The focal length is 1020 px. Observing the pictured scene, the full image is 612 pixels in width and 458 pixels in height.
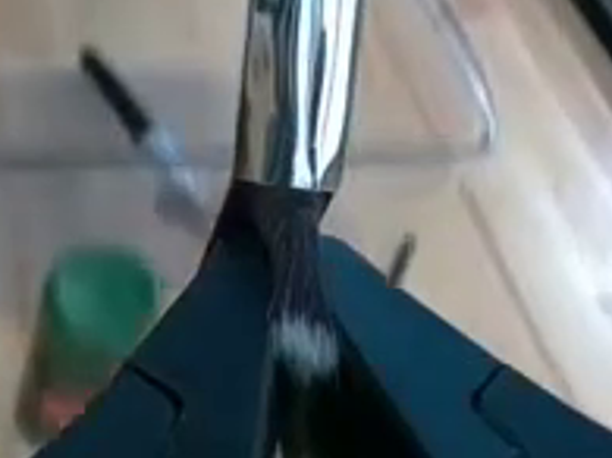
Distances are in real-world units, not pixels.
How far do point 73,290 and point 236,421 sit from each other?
0.212 meters

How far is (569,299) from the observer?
470 mm

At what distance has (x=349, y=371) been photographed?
80mm

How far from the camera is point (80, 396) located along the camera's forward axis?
0.286m

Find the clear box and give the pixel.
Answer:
(114,79)

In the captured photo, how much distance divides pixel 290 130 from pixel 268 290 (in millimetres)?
19

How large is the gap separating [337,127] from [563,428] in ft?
0.149

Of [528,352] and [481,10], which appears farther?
[481,10]

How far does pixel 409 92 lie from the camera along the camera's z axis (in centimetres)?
51.1

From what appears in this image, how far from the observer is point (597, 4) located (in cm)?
61.0

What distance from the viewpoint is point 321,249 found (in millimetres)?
103

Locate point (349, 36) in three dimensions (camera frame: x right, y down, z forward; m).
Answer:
(0.004, -0.020, 0.105)

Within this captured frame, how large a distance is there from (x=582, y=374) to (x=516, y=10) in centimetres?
24.2

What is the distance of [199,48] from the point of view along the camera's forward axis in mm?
494

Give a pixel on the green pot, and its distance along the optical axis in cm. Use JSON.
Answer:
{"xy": [92, 324], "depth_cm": 26.8}

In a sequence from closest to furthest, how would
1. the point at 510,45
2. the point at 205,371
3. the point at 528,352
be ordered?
the point at 205,371 → the point at 528,352 → the point at 510,45

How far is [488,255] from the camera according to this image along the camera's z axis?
0.471m

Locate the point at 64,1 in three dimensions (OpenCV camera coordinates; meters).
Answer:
(-0.118, -0.111, 0.484)

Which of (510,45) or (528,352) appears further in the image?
(510,45)
